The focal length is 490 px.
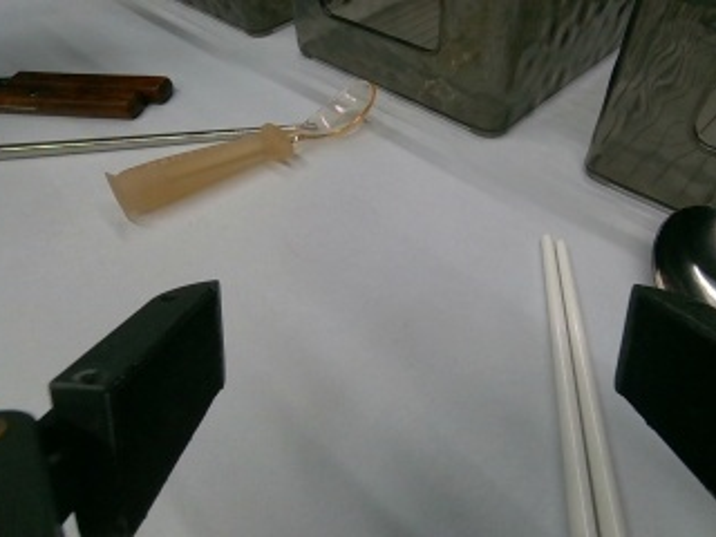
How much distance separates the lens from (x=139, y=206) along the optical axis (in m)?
0.206

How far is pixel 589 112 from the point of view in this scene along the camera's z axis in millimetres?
239

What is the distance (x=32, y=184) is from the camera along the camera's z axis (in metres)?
0.234

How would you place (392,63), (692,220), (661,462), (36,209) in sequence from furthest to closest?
(392,63), (36,209), (692,220), (661,462)

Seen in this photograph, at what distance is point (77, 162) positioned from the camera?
0.799ft

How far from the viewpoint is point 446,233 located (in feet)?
0.628

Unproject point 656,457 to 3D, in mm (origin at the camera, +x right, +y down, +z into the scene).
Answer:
(81, 51, 129)

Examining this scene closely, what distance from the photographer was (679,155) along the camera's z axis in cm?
17.5

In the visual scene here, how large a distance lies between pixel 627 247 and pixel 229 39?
0.914ft

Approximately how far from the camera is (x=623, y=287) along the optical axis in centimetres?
16.8

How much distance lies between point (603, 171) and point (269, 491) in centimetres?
17.7

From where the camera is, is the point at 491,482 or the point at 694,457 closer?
the point at 694,457

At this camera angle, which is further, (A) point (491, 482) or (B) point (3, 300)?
(B) point (3, 300)

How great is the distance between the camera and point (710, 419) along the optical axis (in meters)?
0.072

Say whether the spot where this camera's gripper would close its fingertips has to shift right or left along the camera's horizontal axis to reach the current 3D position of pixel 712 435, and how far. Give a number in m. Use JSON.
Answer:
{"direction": "right", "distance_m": 0.042}

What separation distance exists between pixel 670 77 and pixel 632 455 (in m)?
0.126

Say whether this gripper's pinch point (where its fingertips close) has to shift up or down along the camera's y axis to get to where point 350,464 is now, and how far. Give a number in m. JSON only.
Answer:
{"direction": "down", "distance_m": 0.048}

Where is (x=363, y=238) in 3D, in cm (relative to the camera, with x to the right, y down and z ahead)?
(0.2, -1.2, 19.3)

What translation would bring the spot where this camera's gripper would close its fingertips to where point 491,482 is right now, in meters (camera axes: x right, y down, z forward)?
(0.024, 0.051, 0.017)

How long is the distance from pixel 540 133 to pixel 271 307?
0.153 metres

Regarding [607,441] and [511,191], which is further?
[511,191]

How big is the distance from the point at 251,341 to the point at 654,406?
0.120 meters

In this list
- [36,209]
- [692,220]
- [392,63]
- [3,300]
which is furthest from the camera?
[392,63]

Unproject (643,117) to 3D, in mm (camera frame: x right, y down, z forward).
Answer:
(106, -56, 177)

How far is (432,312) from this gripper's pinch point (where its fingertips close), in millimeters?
57

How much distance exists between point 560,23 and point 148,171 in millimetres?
192

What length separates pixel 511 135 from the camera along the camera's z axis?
0.759 ft
